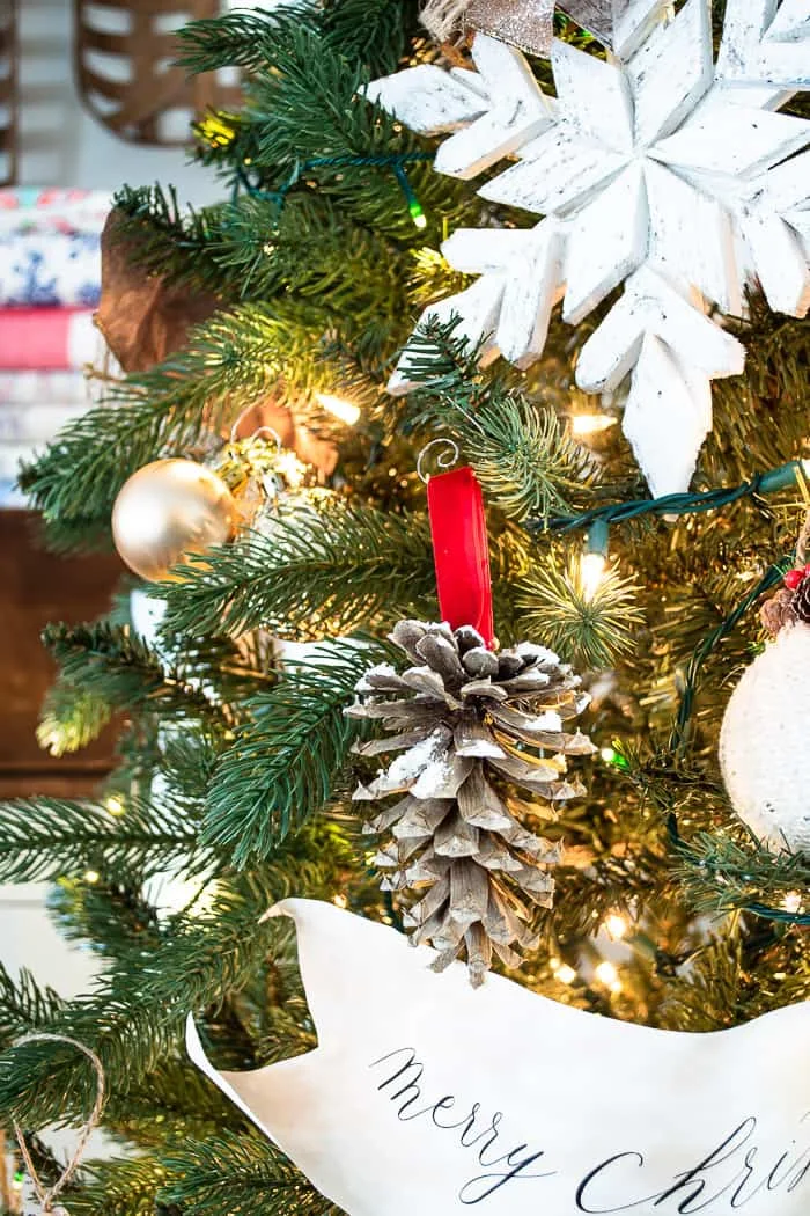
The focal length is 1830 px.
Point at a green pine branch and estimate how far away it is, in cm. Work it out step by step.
Pixel: (309, 576)
Opposite edges: (166, 600), (431, 554)
Apparent span = sqrt((431 - 166)**2 + (600 - 554)**2) = 269 px
True span ~ 9.6 cm
Distance from the camera = focal length * true span / apparent span = 1830 * 9.6 / 269 = 65.3 cm
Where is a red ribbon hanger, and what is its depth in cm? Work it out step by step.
Pixel: (462, 550)
Opposite edges: (457, 451), (491, 647)
Apparent span = sqrt((491 - 457)**2 + (647 - 451)**2) = 199 px
True span ~ 6.3 cm
Distance from the camera = focal length * true span / apparent span = 1830 * 6.3 / 199 = 57.9 cm
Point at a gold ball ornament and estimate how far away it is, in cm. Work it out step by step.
Pixel: (171, 515)
Opposite edges: (116, 548), (225, 484)
Apparent span = sqrt((225 - 116)**2 + (548 - 484)**2) = 126 px
True span ~ 5.2 cm
Distance from the camera = focal length * true span / apparent span = 1830 * 5.2 / 126 = 75.5 cm
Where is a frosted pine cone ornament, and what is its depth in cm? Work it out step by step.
Pixel: (470, 784)
Opposite edges: (466, 628), (473, 981)
Apparent span = sqrt((473 - 466)**2 + (981 - 628)**2) = 353 px
True span ~ 10.7 cm
Distance from the camera = focal length * true span / apparent span = 1830 * 10.7 / 353 = 55.5 cm
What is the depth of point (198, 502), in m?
0.75
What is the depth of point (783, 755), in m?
0.54
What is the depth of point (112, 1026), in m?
0.64
